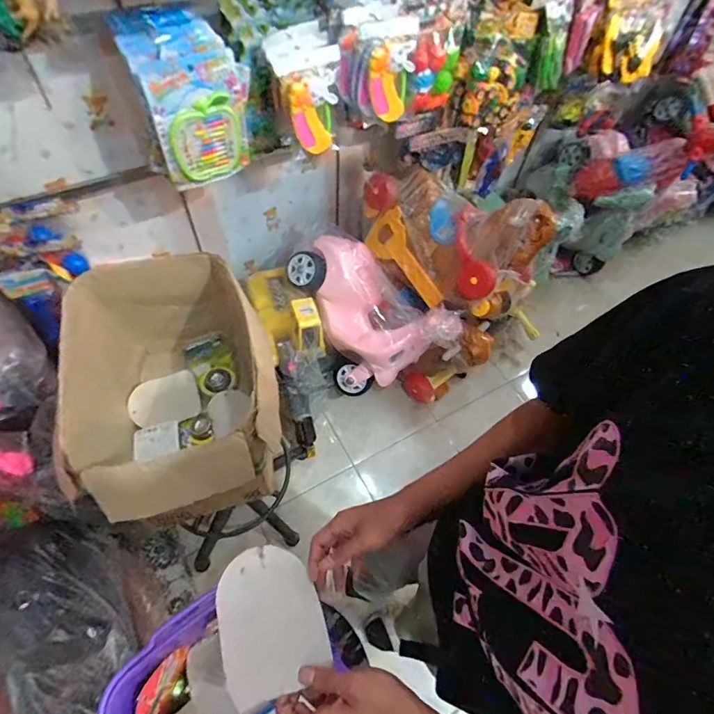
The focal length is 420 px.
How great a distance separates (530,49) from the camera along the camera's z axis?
53.38 inches

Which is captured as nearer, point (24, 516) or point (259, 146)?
point (24, 516)

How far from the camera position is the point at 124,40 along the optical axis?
936 mm

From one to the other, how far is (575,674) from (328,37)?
4.347 feet

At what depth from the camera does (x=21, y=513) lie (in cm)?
97.1

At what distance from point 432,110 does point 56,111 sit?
113.1 centimetres

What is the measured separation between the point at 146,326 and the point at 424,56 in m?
1.136

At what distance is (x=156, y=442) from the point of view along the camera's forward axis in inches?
39.64

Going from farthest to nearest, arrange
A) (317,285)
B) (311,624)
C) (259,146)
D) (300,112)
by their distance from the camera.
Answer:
(317,285) > (259,146) > (300,112) > (311,624)

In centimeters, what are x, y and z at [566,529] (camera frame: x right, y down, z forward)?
(15.5, 12.8, 31.3)

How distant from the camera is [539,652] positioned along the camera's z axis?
1.067ft

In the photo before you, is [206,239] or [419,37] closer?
[419,37]

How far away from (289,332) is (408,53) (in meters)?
0.952

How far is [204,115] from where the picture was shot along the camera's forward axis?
1002 mm

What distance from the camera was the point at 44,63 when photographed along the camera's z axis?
1010mm

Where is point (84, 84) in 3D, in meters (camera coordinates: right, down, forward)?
(-0.696, -0.696, 1.082)

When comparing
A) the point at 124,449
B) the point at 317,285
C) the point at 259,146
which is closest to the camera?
the point at 124,449

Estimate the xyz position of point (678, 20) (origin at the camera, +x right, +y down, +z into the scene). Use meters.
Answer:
(1.119, -1.173, 1.475)

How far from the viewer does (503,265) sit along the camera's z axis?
4.841 ft

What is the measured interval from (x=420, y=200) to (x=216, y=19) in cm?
85.6

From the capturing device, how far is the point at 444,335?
139.9 cm

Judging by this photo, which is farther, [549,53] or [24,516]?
[549,53]

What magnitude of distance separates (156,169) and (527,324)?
1.481m
